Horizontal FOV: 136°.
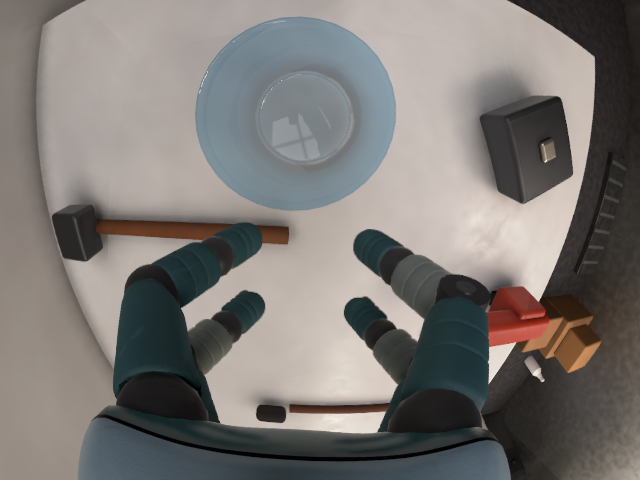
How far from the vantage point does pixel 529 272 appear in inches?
11.80

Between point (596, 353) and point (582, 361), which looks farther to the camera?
point (596, 353)

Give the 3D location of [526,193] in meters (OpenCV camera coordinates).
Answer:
(0.197, -0.044, 0.203)

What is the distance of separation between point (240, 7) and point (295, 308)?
1.064ft

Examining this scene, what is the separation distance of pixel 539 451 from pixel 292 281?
10.470ft

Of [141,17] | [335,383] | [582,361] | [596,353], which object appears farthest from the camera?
[596,353]

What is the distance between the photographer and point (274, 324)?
1.049 ft

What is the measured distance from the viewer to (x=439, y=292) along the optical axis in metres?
0.07

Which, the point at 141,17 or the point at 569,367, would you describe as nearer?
the point at 141,17

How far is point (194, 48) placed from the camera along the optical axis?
188 millimetres

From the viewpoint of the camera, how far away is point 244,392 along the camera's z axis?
38.7 centimetres

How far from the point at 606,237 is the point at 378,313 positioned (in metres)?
2.49

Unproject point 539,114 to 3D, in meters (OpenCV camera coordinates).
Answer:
(0.201, -0.115, 0.170)

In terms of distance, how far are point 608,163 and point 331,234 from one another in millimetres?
2204

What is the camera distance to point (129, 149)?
0.736 feet

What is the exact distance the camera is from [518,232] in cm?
27.3

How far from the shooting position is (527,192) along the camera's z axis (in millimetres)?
203

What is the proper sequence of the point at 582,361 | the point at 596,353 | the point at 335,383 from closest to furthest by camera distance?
the point at 335,383 < the point at 582,361 < the point at 596,353

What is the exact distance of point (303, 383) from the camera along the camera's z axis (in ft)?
1.23

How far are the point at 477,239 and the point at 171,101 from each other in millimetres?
357

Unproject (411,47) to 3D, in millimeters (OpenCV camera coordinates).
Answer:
(83, -175, 193)

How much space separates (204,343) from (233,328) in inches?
0.65

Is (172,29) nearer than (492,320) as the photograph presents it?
Yes
